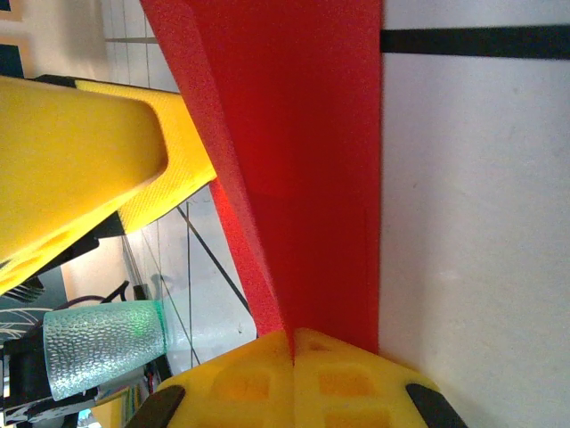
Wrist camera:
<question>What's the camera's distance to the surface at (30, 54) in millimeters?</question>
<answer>511 mm</answer>
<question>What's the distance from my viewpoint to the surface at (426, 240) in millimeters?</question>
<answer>65 mm</answer>
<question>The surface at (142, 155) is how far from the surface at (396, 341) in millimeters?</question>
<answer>65 mm</answer>
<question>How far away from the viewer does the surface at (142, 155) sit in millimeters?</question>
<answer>70 mm</answer>
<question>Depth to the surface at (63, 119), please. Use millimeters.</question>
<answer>63 mm</answer>
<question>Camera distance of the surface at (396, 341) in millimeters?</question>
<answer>75 mm</answer>
